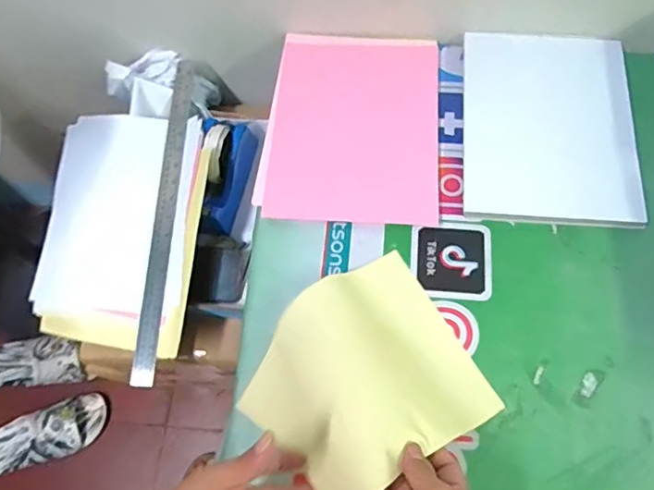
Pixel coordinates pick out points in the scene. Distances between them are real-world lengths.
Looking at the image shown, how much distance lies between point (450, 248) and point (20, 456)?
1.14 meters

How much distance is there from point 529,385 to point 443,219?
213 millimetres

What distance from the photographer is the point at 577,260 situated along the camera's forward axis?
601 mm

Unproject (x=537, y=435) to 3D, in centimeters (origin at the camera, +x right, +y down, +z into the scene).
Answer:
(21.9, 19.9, 52.8)

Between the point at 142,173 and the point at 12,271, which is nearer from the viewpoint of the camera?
the point at 142,173

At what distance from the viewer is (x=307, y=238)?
0.63 meters

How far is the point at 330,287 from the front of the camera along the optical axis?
1.905 feet

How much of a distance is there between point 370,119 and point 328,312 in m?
0.27

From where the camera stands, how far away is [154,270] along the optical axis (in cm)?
72.4

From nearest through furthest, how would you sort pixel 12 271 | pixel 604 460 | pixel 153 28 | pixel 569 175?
pixel 604 460 < pixel 569 175 < pixel 153 28 < pixel 12 271

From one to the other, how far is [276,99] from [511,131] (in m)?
0.31

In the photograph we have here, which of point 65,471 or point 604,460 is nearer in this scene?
point 604,460

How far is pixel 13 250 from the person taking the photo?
1.17m

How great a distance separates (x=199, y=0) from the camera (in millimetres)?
1029

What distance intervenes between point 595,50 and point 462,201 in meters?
0.26

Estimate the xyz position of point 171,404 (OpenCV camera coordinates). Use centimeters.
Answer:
(-36.5, 37.7, 126.9)

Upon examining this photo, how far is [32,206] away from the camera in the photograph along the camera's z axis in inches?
44.72

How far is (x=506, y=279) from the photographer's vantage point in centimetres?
60.1

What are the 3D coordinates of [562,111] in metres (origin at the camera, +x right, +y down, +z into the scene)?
(0.292, -0.165, 0.626)

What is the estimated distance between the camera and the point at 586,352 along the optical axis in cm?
56.0

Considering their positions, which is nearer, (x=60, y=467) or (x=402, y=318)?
(x=402, y=318)

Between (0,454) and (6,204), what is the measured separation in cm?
57.7

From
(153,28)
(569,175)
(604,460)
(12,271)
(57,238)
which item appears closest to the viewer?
(604,460)
